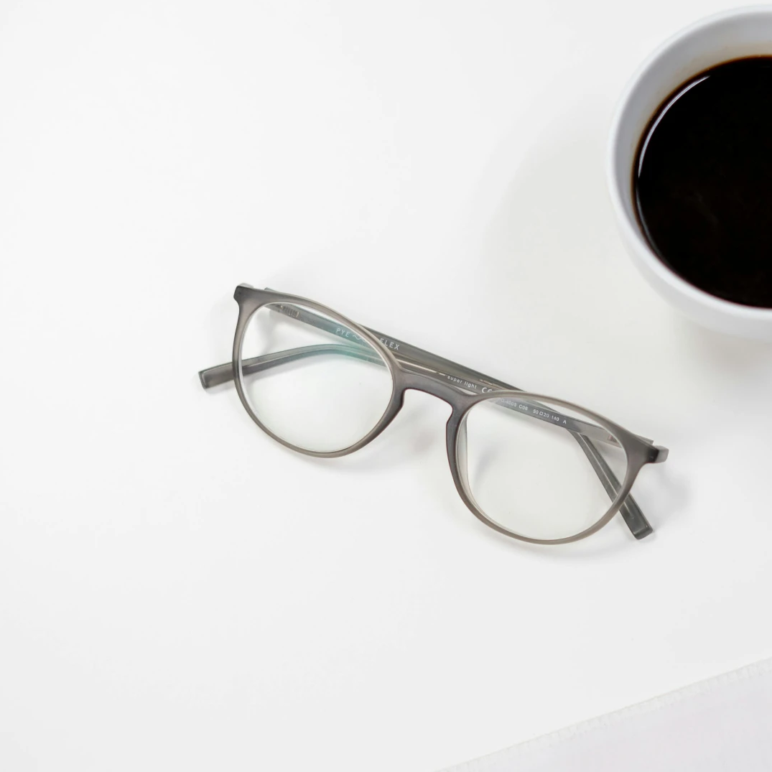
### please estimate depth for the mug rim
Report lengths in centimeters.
38.7 cm

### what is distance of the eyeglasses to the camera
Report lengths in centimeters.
44.7 cm

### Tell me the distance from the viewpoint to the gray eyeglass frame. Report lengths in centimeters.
43.6 cm

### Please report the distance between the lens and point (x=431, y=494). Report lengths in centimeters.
44.4 cm

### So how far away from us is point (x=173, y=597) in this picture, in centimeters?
44.6 cm

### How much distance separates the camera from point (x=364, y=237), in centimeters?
45.0 cm

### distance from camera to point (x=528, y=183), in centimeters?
44.8 cm

